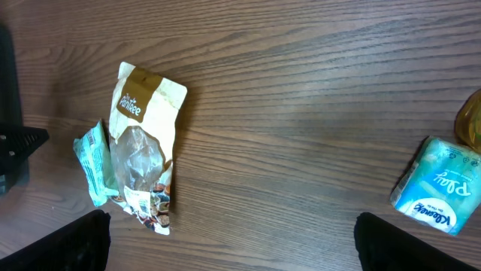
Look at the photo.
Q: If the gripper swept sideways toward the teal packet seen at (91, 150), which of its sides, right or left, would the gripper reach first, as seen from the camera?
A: right
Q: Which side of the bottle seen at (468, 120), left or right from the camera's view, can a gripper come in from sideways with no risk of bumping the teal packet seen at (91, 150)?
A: right
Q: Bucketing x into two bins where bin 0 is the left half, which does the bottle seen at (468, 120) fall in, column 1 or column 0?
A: column 1
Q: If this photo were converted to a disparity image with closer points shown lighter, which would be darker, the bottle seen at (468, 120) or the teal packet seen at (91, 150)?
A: the teal packet
